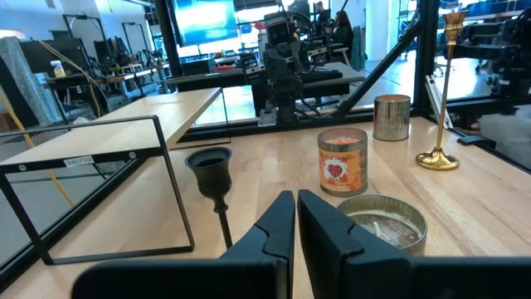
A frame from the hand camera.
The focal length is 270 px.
If you were aiming the camera, would you swing it left or right to put the gold stem at (450,46) dead centre?
right
To get the gold stem at (450,46) more centred, should the arm rotate the camera a bit left?
no
